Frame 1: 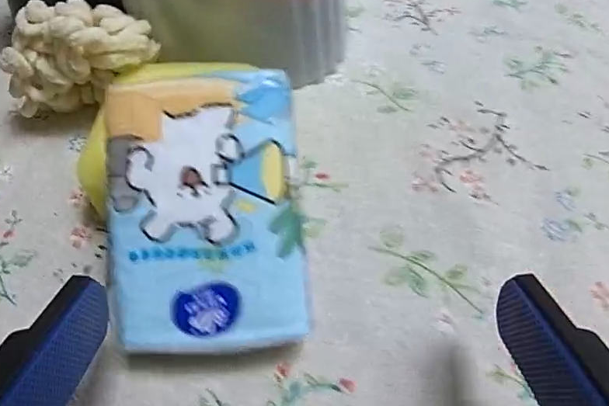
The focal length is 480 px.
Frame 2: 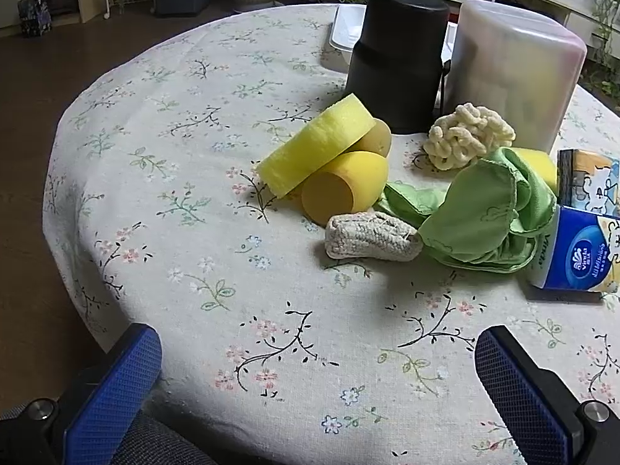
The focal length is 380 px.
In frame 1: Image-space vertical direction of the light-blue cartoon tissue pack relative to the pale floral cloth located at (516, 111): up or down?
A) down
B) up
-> A
